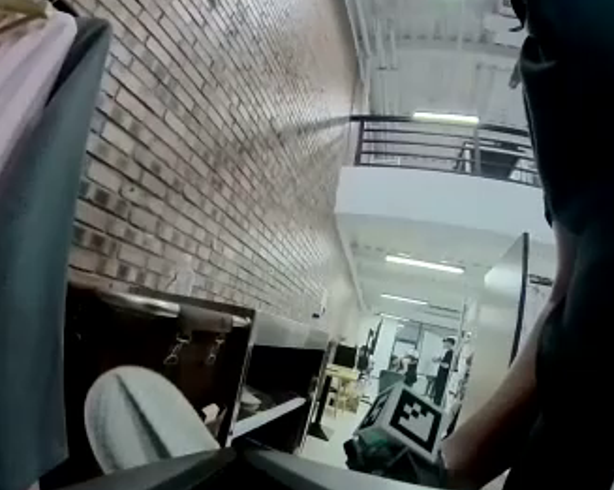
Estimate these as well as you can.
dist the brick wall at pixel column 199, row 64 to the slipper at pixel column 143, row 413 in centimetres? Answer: roughly 123cm
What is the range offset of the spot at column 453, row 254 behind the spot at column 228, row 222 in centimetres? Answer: 259cm.
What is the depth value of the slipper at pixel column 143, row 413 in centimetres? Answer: 19cm from the camera.
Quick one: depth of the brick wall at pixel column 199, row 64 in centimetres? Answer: Approximately 102cm.
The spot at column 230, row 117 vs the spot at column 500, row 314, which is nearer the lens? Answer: The spot at column 230, row 117.
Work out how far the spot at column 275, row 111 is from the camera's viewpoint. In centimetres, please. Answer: Around 169cm.
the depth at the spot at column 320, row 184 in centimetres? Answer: That's 275cm.
